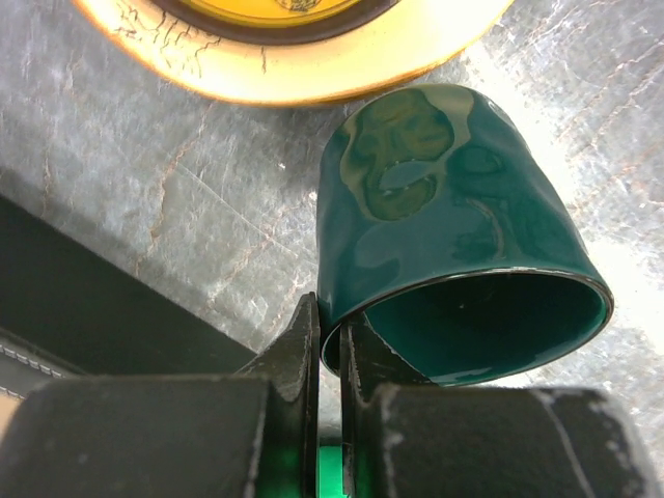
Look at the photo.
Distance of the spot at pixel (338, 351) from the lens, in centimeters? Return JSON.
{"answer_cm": 9}
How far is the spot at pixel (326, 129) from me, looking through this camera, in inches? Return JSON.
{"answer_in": 8}
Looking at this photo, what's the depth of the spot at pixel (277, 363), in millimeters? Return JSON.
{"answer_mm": 84}
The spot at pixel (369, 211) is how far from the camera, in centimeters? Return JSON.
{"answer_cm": 12}
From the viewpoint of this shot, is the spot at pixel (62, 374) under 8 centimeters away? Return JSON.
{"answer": false}
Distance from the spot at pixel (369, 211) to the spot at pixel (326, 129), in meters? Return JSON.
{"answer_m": 0.10}
